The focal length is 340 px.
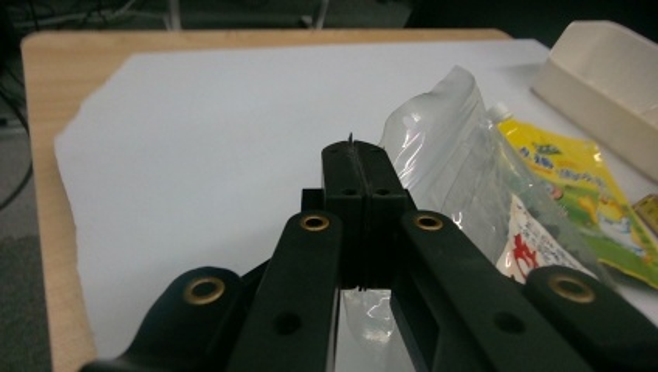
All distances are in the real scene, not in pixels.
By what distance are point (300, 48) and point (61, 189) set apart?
28.5cm

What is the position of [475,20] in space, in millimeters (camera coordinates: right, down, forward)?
(580, -645, 1307)

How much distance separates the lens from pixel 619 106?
399 mm

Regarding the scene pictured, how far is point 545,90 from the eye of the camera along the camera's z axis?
46.7 cm

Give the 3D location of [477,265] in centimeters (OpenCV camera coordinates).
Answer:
(2.8, 1.5, 6.2)

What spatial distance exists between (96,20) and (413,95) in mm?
1692

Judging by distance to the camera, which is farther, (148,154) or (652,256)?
(652,256)

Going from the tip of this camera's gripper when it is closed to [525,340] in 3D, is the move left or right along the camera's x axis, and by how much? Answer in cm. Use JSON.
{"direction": "right", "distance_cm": 1.7}

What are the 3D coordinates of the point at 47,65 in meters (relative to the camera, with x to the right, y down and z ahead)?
(-0.245, -0.105, 0.292)

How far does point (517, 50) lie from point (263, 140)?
0.547 meters

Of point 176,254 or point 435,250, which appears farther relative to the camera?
point 176,254

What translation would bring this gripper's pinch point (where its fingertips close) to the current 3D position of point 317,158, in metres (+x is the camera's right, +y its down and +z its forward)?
(-0.019, -0.029, 0.168)

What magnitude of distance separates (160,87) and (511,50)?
578 mm

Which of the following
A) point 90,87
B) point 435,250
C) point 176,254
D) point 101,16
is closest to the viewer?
point 435,250

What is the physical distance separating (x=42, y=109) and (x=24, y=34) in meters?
1.500

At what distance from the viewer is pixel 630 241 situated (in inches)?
11.20

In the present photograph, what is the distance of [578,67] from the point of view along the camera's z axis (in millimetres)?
527

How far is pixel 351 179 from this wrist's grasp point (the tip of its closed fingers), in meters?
0.020

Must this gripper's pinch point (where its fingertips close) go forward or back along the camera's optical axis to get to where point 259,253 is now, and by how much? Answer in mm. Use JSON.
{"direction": "forward", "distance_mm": 97}

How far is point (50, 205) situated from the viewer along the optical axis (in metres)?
0.204

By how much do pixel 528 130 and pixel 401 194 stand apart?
1.225ft

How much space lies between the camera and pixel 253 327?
0.051 m

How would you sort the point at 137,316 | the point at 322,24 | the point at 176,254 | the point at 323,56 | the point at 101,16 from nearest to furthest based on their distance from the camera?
the point at 137,316
the point at 176,254
the point at 323,56
the point at 101,16
the point at 322,24

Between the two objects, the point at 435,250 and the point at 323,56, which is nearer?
the point at 435,250

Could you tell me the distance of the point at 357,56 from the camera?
42.2 centimetres

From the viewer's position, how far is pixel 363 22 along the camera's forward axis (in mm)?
2234

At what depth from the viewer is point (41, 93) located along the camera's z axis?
269mm
